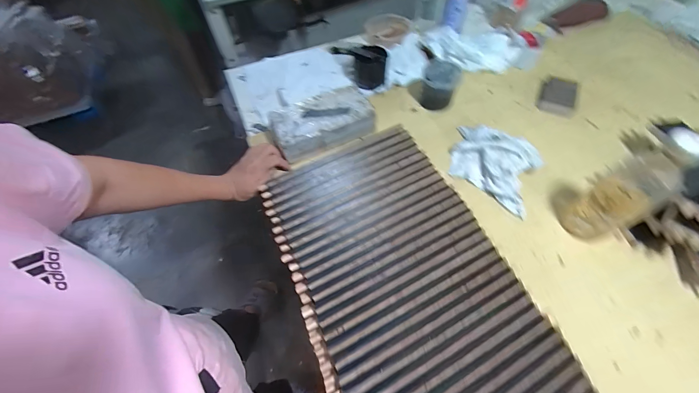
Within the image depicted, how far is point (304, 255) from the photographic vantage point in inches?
18.07

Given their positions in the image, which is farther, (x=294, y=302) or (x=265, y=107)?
(x=294, y=302)

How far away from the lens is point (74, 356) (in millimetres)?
204

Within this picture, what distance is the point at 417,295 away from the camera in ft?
1.38

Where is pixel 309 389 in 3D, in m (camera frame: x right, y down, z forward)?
(-0.148, 0.714, 1.105)

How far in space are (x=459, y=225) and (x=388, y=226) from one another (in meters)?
0.12

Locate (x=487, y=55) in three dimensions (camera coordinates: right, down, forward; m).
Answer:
(0.341, -0.347, 0.736)

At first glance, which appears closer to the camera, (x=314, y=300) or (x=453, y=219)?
(x=314, y=300)

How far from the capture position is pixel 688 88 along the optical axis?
0.72 metres

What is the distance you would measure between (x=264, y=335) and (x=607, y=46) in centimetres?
146.4

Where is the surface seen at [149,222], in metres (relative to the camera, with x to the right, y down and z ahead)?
(-1.008, 0.133, 1.507)

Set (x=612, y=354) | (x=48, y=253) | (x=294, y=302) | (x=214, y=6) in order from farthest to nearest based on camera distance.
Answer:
(x=294, y=302)
(x=214, y=6)
(x=612, y=354)
(x=48, y=253)

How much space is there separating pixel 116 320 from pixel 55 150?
21.5 cm

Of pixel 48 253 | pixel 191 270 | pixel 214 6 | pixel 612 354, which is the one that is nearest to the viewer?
pixel 48 253

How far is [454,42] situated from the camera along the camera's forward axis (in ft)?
2.49

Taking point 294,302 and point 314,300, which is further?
point 294,302

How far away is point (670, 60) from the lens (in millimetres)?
760

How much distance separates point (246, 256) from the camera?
1.43 m

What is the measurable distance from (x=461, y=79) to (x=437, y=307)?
51.7 cm

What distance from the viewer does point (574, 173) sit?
23.73 inches

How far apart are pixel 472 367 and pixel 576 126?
0.58 metres

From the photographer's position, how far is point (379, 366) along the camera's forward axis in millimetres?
380

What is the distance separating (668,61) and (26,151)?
49.53 inches
